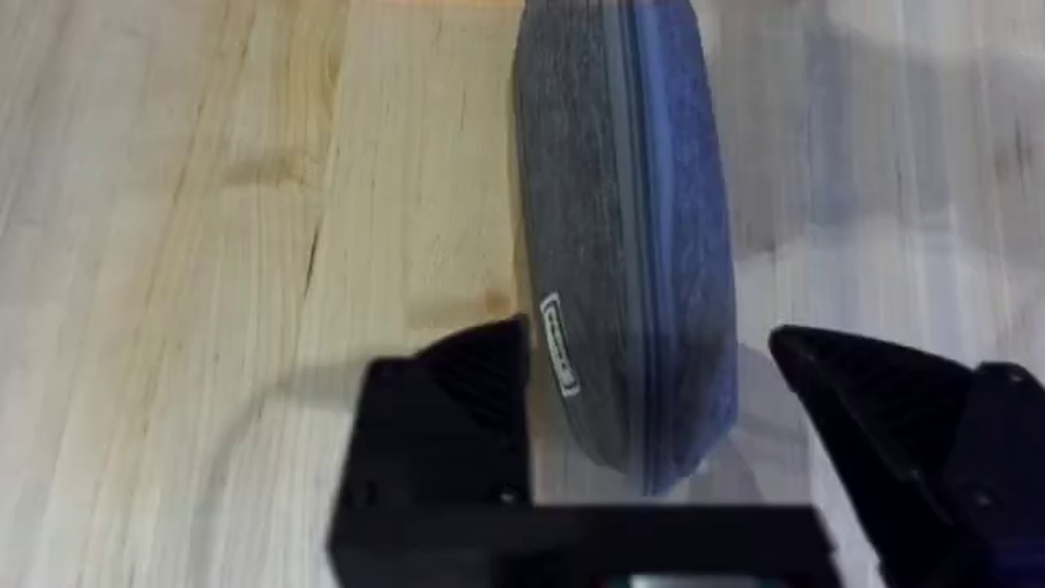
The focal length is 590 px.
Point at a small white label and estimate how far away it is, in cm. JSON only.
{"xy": [549, 307], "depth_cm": 22.7}
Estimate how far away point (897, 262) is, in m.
0.279
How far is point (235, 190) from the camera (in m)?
0.276
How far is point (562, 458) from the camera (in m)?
0.252
